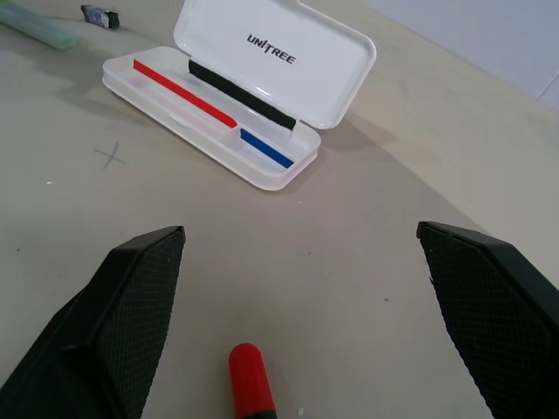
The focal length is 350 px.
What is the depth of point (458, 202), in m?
0.341
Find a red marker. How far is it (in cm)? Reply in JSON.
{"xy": [249, 380], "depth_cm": 16.0}
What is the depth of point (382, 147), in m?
0.369
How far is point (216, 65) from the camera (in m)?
0.303
